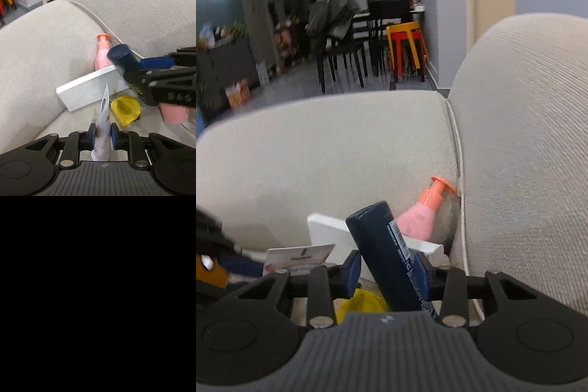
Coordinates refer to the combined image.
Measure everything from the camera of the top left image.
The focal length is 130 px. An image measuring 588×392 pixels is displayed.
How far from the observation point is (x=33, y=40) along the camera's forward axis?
0.200m

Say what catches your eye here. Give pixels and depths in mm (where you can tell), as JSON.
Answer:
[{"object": "yellow tape-measure-like case", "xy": [125, 110]}, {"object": "sofa", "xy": [19, 70], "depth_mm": 186}, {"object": "white squeeze tube", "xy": [103, 118]}, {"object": "white rectangular box", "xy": [87, 92]}]

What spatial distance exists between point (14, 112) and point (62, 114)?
84mm

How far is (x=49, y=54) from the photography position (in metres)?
0.202

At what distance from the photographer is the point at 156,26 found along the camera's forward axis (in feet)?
0.582

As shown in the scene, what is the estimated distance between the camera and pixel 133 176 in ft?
0.178

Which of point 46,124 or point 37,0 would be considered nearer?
point 46,124

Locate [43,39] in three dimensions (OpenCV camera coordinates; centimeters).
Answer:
(-10.1, -10.7, 20.5)

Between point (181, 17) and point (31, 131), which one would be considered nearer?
point (181, 17)

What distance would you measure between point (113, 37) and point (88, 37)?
1.97 inches

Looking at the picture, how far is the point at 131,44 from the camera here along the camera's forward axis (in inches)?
8.81

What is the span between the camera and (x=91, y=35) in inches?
8.90

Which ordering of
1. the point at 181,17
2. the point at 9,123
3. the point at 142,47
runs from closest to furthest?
the point at 181,17 → the point at 9,123 → the point at 142,47

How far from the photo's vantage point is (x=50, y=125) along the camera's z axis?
207 mm

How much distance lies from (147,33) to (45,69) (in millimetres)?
185

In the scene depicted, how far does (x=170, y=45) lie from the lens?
17.4 cm

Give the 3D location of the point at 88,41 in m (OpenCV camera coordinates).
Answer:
(-0.019, -0.103, 0.223)

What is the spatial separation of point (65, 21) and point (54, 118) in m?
0.189
